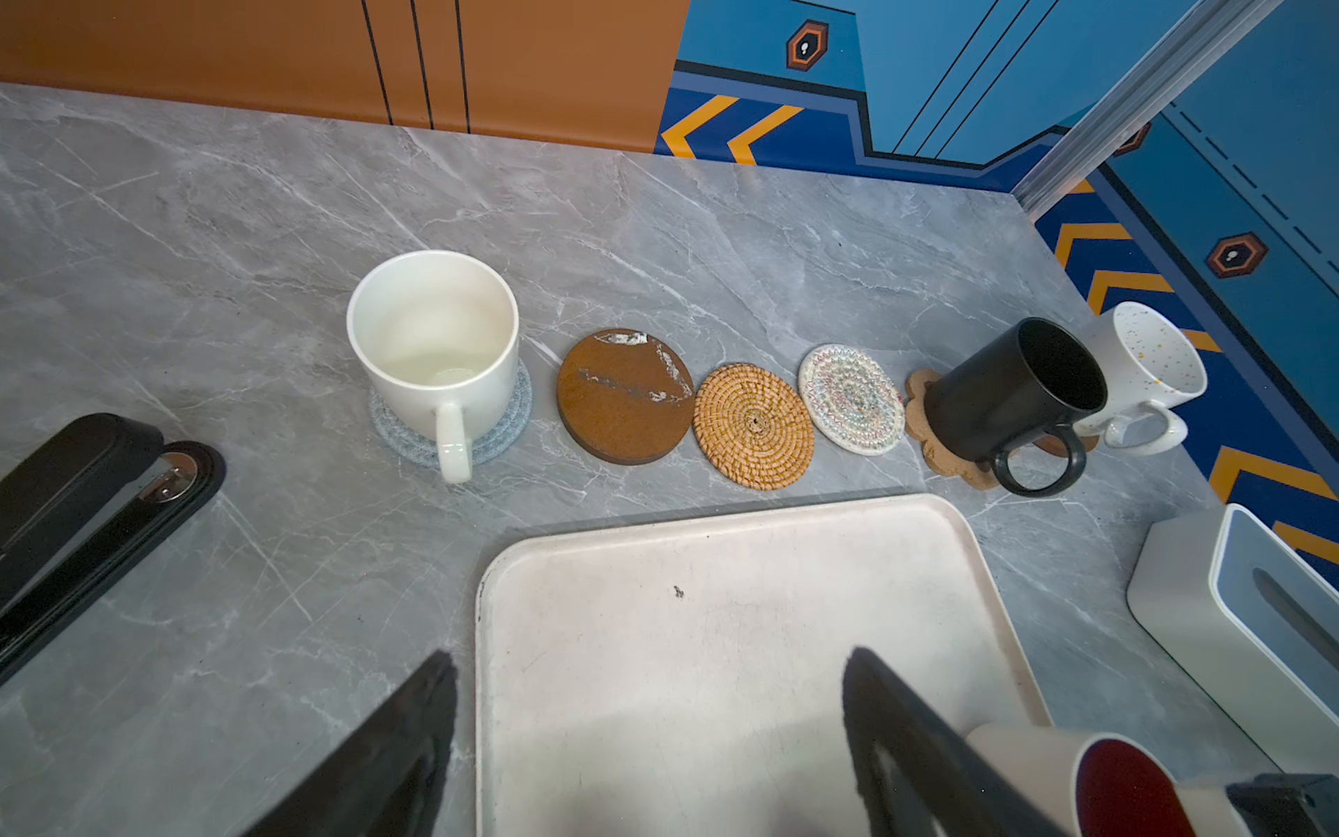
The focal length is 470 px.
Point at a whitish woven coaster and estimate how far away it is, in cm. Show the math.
Position in the image: (853, 397)
Opposite edges: (823, 344), (880, 455)
Apparent size = √((880 − 823)² + (455 − 344)²) = 125 px
True size ≈ 10.8 cm
Depth = focal length × true size / apparent size = 470 × 10.8 / 125 = 40.6 cm
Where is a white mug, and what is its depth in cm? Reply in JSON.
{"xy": [433, 339], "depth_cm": 30.5}
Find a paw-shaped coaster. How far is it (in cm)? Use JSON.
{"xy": [943, 453], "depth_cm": 42.3}
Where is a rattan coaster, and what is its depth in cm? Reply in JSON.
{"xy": [754, 425], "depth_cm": 38.8}
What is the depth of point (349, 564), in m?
0.281
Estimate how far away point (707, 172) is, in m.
0.530
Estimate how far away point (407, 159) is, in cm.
43.2
